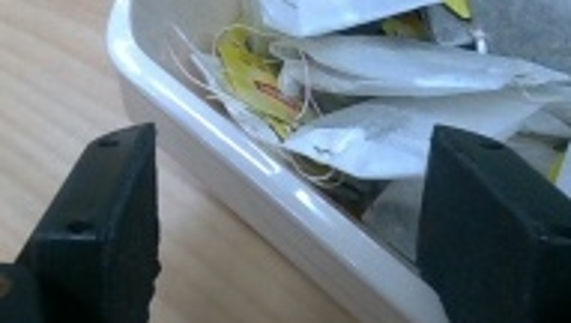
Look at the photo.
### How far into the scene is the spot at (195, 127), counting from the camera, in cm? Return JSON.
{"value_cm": 12.8}

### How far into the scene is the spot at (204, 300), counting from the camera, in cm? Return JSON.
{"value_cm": 16.0}

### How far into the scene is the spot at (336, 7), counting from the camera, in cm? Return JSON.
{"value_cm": 16.6}

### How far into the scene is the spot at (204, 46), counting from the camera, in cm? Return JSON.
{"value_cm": 17.9}

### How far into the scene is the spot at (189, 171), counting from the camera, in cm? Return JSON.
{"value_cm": 17.6}

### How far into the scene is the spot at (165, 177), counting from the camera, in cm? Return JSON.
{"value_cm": 17.8}

